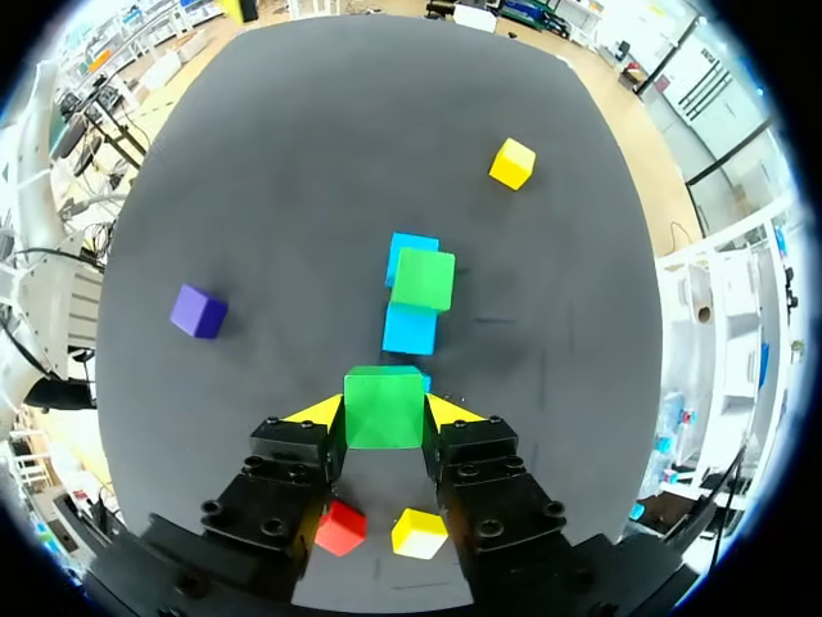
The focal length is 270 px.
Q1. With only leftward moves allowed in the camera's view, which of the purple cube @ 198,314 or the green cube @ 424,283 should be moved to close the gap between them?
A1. the green cube

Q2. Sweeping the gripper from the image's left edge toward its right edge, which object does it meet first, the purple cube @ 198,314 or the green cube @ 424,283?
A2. the purple cube

